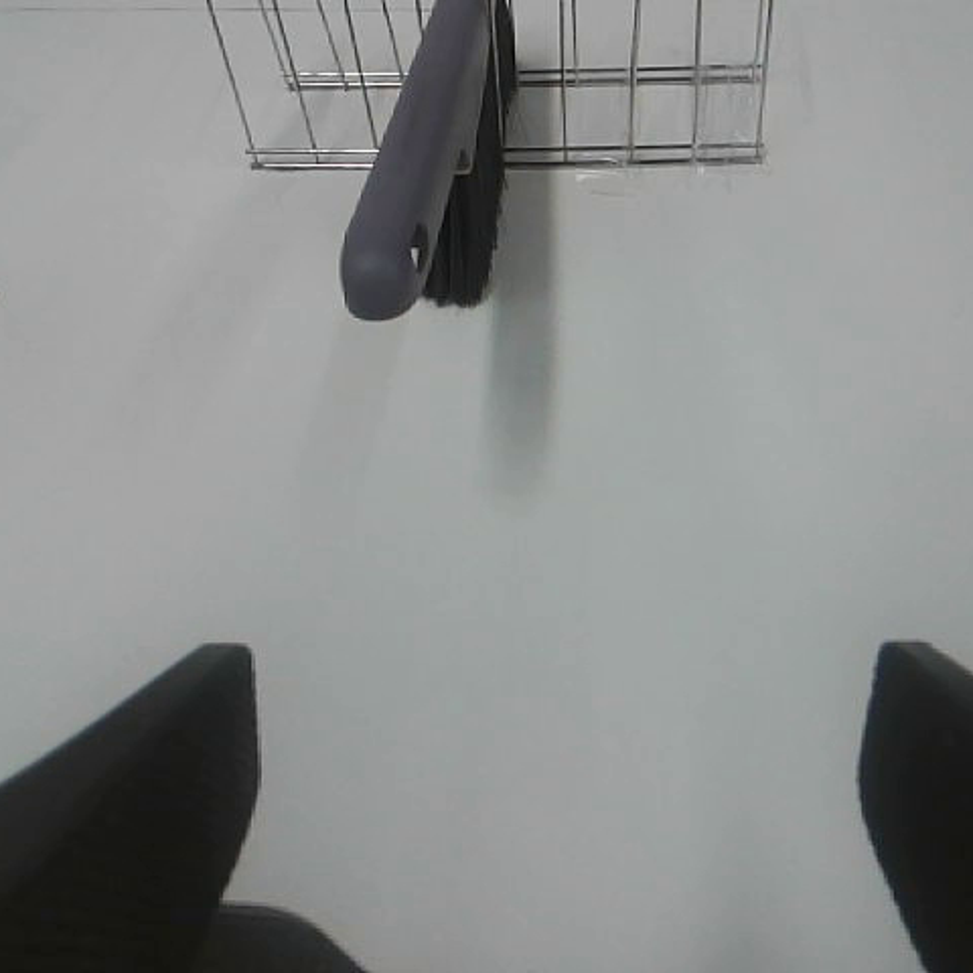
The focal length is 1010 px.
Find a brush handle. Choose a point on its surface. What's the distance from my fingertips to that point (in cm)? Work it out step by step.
Where the fingertips would meet: at (561, 715), depth ≈ 12.0 cm
Brush handle: at (390, 242), depth ≈ 35.5 cm
Forward = object depth − fingertip depth = 35.5 − 12.0 = 23.5 cm
Right of the fingertips ≈ -6.0 cm
Down from the fingertips ≈ -10.5 cm
Distance = √(forward² + right² + down²) = √(23.5² + (-6.0)² + (-10.5)²) = 26.4 cm
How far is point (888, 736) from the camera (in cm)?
11.4
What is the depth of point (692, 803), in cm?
36.9
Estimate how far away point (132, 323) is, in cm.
53.0
